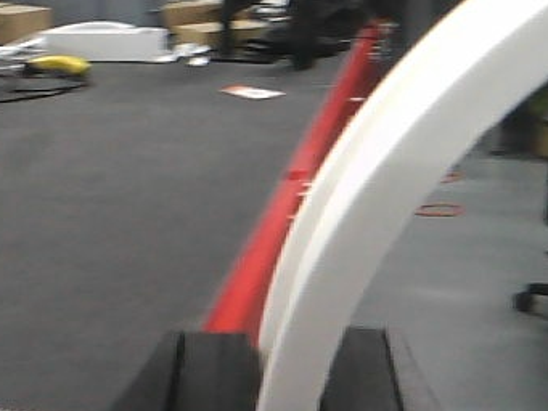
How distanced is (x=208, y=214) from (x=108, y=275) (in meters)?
0.204

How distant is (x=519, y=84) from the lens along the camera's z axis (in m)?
0.081

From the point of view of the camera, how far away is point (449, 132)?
0.082 m

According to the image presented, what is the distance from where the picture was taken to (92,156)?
3.987 feet

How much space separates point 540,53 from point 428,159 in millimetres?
16

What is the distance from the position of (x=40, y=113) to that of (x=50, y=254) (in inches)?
23.11

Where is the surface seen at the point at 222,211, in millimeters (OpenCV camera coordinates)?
(-68, 7, 1048)

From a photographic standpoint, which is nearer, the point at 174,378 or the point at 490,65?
the point at 490,65

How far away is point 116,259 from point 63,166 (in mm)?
334

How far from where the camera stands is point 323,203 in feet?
0.322

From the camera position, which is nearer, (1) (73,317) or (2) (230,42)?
(1) (73,317)

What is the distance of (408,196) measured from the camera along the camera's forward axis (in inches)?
3.29

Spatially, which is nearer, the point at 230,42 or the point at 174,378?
the point at 174,378

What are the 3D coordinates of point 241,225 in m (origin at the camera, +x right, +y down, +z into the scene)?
(-0.041, 0.026, 1.015)

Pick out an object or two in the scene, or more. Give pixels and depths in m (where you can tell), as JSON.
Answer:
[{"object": "pvc pipe", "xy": [429, 97], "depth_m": 0.083}, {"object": "red table rail", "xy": [272, 238]}]

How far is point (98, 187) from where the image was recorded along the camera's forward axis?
110.4 cm

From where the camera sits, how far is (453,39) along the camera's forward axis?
3.53 inches

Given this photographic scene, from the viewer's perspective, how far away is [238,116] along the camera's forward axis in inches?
56.49
